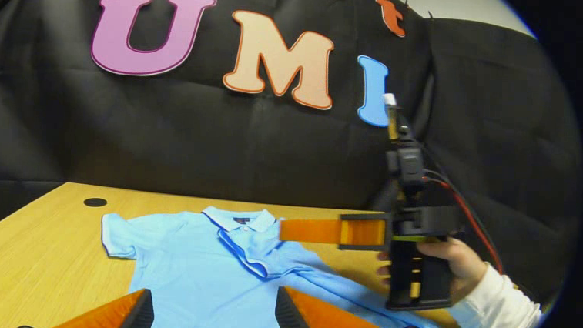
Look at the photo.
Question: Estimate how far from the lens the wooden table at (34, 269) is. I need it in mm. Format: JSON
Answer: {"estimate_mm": 142}

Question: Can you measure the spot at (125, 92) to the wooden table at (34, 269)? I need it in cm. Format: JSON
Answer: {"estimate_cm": 50.4}

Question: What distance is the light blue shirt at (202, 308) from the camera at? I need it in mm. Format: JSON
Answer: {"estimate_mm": 209}

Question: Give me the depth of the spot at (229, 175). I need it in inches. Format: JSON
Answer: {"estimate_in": 25.1}

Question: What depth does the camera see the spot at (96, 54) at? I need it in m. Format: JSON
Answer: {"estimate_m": 0.423}

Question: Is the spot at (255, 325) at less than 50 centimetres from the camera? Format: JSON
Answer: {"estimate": true}

